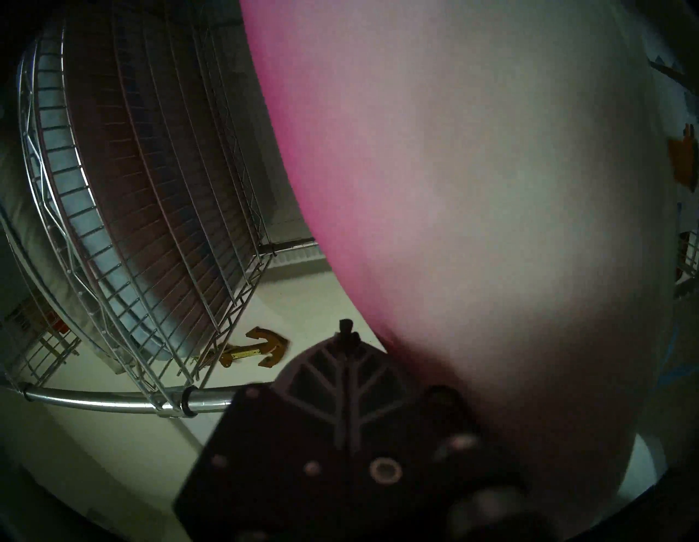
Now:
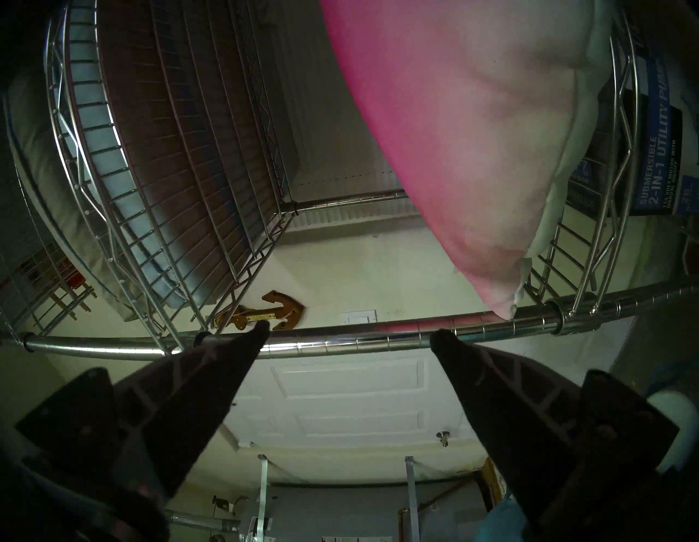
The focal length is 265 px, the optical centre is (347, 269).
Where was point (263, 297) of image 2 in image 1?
[247, 334]
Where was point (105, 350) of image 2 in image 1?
[101, 403]
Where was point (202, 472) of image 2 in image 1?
hidden
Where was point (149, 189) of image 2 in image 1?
[132, 261]
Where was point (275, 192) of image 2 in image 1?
[252, 236]
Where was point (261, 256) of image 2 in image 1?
[241, 302]
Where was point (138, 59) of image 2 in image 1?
[112, 136]
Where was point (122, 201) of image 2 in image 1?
[109, 277]
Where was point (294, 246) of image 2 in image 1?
[275, 283]
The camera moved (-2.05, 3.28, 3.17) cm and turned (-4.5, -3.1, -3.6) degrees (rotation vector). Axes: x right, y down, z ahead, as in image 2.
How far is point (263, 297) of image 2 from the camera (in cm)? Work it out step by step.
In image 1: (247, 334)
Lens distortion: small
Corrected for the turn = (247, 334) rotated by (4.5, 3.1, 3.6) degrees = (261, 306)
Disparity in y = 306 - 297 = 9 px, too small to triangulate
Depth by eye ≈ 83.1 cm
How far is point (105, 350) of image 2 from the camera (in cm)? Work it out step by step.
In image 1: (101, 403)
Lens distortion: too large to triangulate
Depth by eye ≈ 25.2 cm
